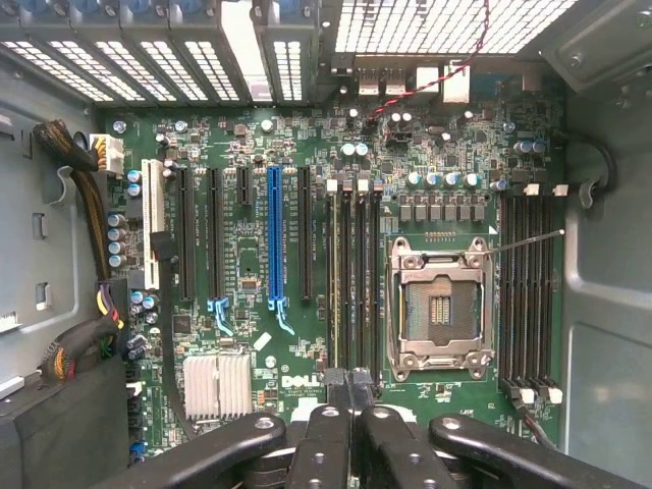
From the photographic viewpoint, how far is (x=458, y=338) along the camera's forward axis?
28.5cm

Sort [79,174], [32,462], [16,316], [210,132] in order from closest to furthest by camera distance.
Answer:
[32,462]
[16,316]
[79,174]
[210,132]

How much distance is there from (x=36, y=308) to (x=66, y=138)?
3.63 inches

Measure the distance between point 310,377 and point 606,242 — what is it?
0.216 meters

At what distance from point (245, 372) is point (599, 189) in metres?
0.264

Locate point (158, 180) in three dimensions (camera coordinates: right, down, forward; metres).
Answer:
(-0.110, -0.046, 0.265)

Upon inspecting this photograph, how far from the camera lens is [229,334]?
0.869 feet

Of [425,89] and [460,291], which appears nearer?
[425,89]

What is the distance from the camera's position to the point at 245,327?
11.12 inches

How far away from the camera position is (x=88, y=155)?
0.723 ft

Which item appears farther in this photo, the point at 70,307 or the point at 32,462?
the point at 70,307

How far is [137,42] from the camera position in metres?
0.179

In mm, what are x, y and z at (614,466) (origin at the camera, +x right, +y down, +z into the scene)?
(180, 134, 246)

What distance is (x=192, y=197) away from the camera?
275 mm

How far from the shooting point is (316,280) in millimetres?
283

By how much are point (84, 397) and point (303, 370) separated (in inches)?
5.32

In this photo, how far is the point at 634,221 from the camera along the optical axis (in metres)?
0.233

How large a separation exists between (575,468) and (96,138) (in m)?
0.280

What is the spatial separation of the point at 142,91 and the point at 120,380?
181 millimetres

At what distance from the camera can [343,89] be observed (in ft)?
0.872

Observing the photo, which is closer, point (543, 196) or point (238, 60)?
point (238, 60)

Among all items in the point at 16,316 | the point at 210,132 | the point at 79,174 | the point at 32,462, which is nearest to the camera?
the point at 32,462

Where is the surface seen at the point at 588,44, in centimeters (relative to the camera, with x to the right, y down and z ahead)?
(13.5, -10.5, 20.4)
